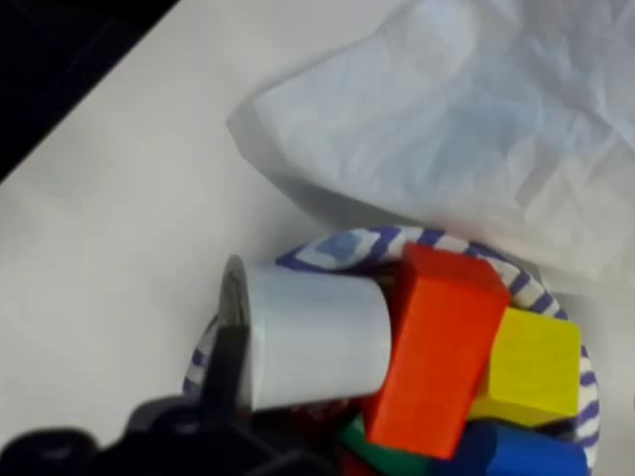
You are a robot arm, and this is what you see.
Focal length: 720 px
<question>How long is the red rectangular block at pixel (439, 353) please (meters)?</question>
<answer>0.062</answer>
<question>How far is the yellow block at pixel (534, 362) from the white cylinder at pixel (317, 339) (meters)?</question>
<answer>0.075</answer>
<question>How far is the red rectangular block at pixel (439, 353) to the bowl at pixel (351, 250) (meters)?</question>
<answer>0.041</answer>
